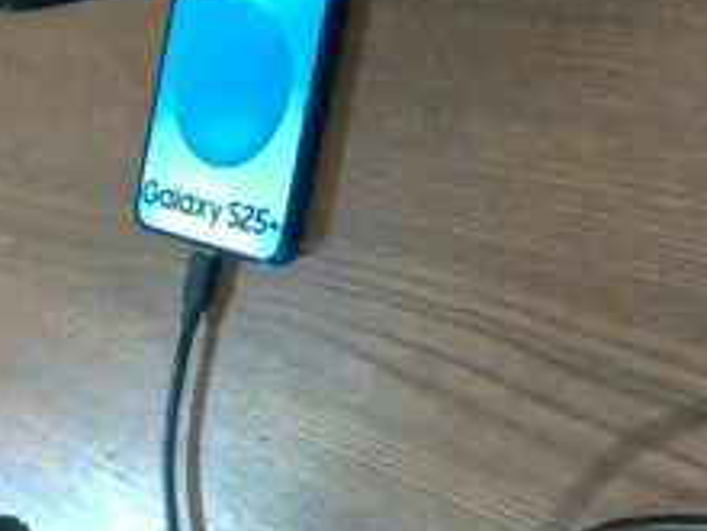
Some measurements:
Depth check: is the surface at (x=27, y=223) in front of the surface at (x=390, y=300) from the camera's point of view? No
Depth check: is the surface at (x=528, y=471) in front of the surface at (x=239, y=40) from the camera's point of view? Yes
Looking at this photo, what's the depth of the surface at (x=390, y=53)? [cm] Just the number. 32.2
Is it more than 20 cm from the camera to the surface at (x=310, y=506)? Yes
I want to know how far the surface at (x=236, y=20) is from the camera. [cm] Just the number. 35.1
